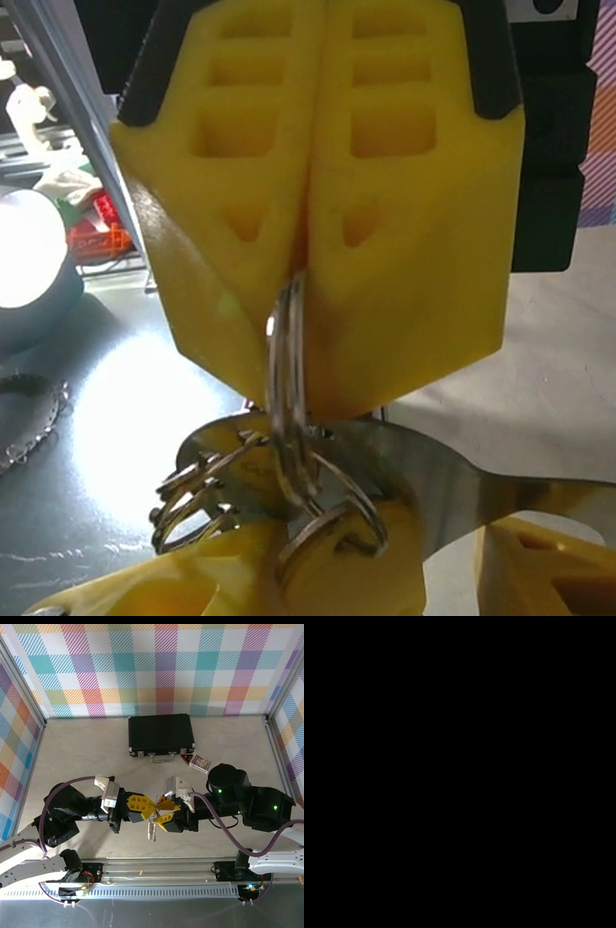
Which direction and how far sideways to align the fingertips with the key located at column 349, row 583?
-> left: 0.5 cm
